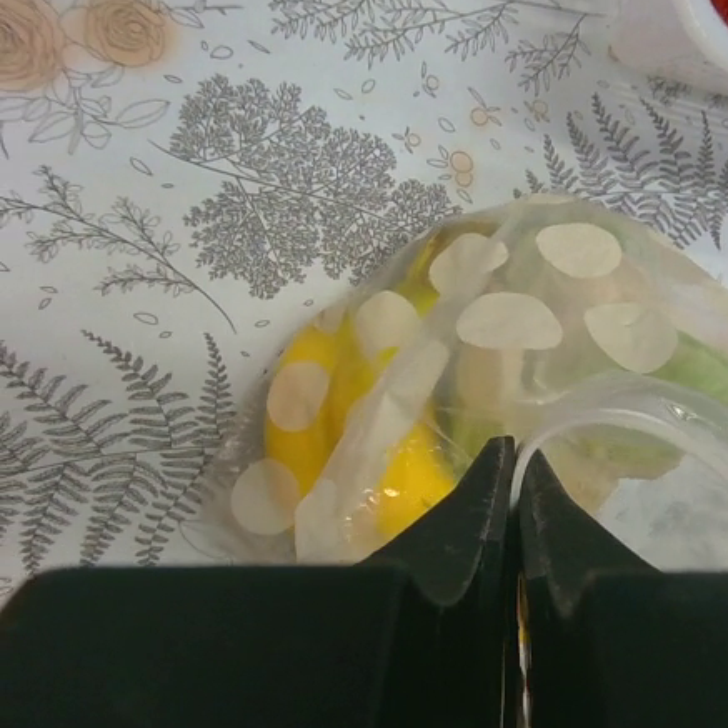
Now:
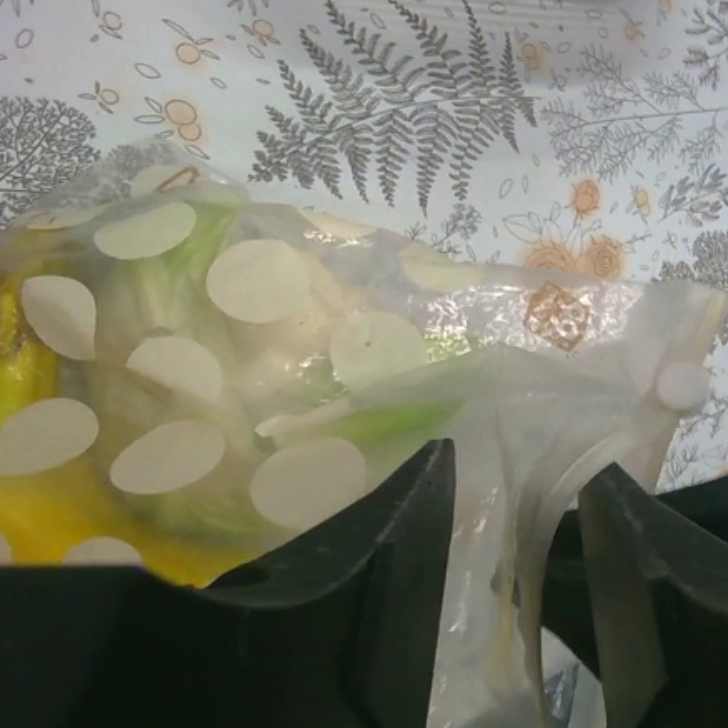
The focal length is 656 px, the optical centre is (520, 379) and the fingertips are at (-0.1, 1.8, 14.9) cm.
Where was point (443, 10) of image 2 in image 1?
[685, 118]
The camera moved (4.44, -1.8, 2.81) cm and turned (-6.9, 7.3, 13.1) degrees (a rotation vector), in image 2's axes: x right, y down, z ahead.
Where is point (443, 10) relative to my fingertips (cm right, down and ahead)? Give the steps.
Match in image 1: (685, 118)
Lens distortion: small
Without the rotation = (685, 118) rotated by (6.9, -7.3, -13.1) degrees = (532, 5)
Parallax in x = 532 - 443 = 89 px
Pixels from centre = 532 - 520 = 12 px
Depth = (focal length × move right - pixels from centre × move ahead) / parallax = (656 × 4.44 - 12 × 2.81) / 89 = (2912.64 - 33.72) / 89 = 2878.92 / 89 = 32.3 cm
Right of the camera ≈ -3.8 cm
Down from the camera ≈ -18.3 cm
Offset = (right, down, depth) - fingertips = (-3.8, -18.3, 32.3) - (-0.1, 1.8, 14.9) = (-3.7, -20.1, 17.4) cm
Is that point where the fingertips would close? no
